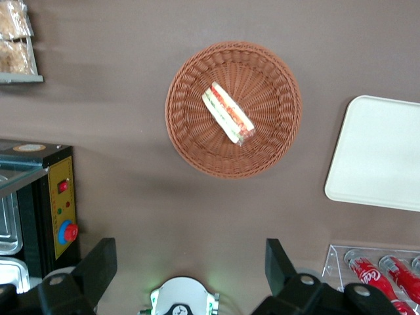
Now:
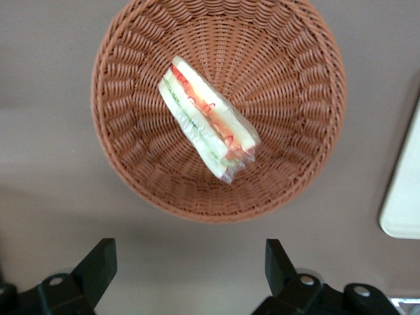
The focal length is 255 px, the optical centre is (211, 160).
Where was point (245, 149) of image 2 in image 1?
[249, 130]
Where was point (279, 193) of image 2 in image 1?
[264, 163]
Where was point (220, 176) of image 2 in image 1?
[235, 142]
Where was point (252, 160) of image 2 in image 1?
[252, 136]
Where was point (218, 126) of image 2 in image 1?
[236, 118]
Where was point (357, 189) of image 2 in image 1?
[311, 168]
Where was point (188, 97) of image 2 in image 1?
[220, 103]
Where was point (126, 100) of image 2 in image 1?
[181, 103]
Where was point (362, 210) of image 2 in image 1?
[314, 182]
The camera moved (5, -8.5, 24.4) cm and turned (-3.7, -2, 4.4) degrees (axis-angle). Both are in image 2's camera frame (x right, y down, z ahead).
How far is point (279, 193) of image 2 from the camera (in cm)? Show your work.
Match in image 1: (264, 163)
Lens distortion: small
With the camera's turn undone = (264, 163) rotated by (3.7, 2, -4.4) degrees = (273, 142)
Disparity in y = 142 − 193 = -51 px
Pixels from centre = 142 − 160 = -18 px
Depth = (focal length × move down − pixels from centre × move ahead) ÷ disparity = (255 × (-8.5) − (-18) × 24.4) ÷ (-51) = (-2167.5 − (-439.2)) ÷ (-51) = -1728.3 ÷ (-51) = 33.9 cm
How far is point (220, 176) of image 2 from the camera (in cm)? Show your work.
Match in image 1: (235, 142)
Lens distortion: small
With the camera's turn undone = (235, 142) rotated by (3.7, 2, -4.4) degrees = (242, 123)
Disparity in y = 123 − 176 = -53 px
Pixels from centre = 123 − 160 = -37 px
Depth = (focal length × move down − pixels from centre × move ahead) ÷ disparity = (255 × (-8.5) − (-37) × 24.4) ÷ (-53) = (-2167.5 − (-902.8)) ÷ (-53) = -1264.7 ÷ (-53) = 23.9 cm
